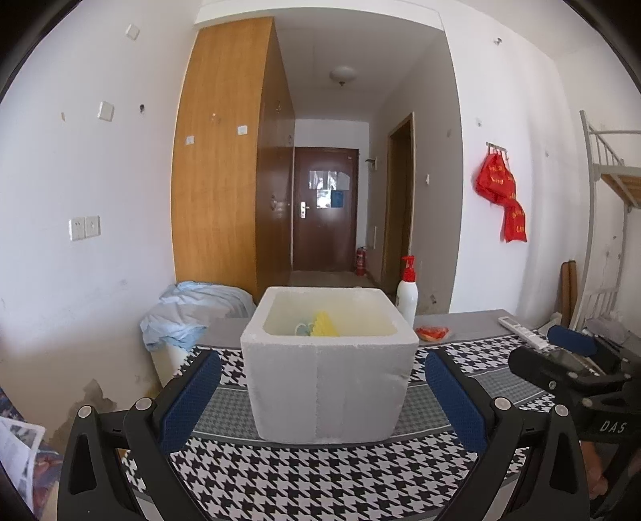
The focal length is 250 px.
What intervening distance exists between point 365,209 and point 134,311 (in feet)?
11.595

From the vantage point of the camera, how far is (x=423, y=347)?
1.648 feet

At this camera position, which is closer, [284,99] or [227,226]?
[227,226]

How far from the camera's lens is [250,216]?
1391 millimetres

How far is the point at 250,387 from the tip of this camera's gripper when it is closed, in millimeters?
153

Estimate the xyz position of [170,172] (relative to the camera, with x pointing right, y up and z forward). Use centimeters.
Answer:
(-97.0, 68.5, 125.6)

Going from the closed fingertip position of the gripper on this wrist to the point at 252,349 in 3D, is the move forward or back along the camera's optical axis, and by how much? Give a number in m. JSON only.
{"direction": "forward", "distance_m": 0.091}

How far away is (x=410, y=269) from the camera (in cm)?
47.7

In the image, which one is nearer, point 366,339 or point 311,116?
point 366,339

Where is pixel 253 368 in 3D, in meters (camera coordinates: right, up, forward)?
(-0.069, -0.089, 0.228)

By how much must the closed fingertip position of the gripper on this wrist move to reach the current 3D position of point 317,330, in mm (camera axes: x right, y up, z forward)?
(-6, -34, 200)

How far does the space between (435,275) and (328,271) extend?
2476 millimetres

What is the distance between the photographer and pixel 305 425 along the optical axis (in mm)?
253

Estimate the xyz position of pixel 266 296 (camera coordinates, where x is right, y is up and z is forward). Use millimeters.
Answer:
(-79, -25, 346)

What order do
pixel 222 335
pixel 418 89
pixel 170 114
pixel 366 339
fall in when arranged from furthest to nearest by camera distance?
pixel 418 89
pixel 170 114
pixel 222 335
pixel 366 339

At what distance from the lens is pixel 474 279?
1439mm

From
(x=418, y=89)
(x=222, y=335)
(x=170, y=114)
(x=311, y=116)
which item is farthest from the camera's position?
(x=311, y=116)

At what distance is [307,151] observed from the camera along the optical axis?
11.630 feet

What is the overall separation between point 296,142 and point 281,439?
4.031 meters

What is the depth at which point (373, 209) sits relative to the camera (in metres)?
3.464

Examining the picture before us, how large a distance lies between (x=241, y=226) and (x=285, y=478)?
138.3cm

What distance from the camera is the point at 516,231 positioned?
1.266 meters

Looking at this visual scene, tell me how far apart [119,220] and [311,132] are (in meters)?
3.418

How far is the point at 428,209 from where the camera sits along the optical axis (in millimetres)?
1784

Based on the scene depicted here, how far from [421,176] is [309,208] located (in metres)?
2.221

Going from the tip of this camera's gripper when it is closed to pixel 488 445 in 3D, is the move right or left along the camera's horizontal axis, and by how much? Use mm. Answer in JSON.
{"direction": "right", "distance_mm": 49}
